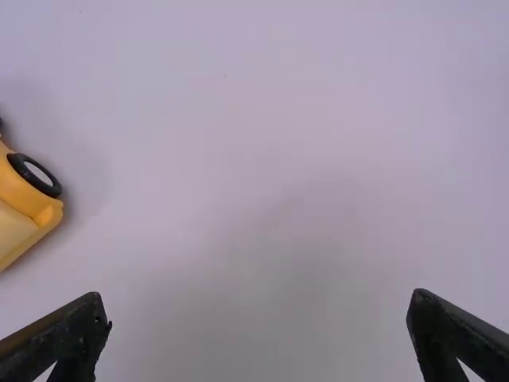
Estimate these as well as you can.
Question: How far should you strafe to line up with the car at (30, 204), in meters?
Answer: 0.099 m to the left

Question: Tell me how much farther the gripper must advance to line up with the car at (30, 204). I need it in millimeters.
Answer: 49 mm

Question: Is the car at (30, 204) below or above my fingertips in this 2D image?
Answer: above

